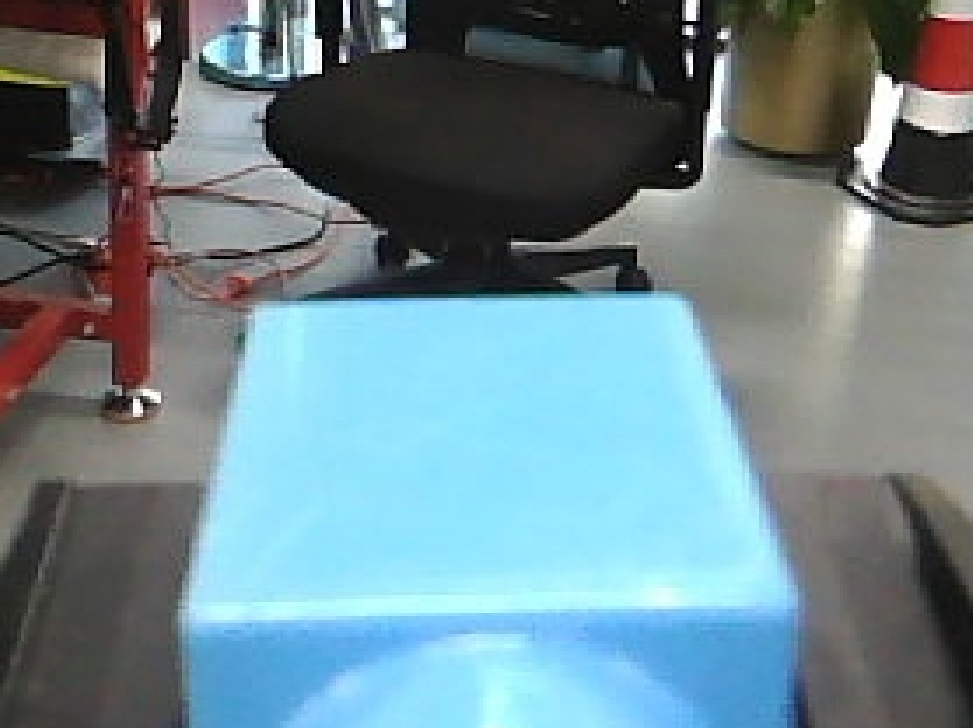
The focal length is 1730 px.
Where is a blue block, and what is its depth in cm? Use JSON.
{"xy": [484, 474], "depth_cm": 8.9}
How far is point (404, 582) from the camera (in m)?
0.081
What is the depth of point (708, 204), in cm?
289.9
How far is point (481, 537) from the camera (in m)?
0.084
